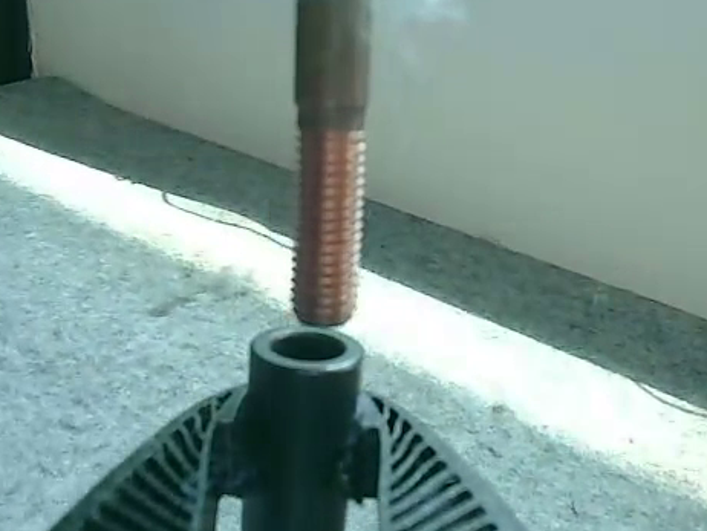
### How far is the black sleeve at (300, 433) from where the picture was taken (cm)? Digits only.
11.1

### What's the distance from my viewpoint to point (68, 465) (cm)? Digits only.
27.9

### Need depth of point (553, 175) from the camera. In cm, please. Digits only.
47.2

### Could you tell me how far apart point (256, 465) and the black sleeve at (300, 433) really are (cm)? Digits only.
1.1

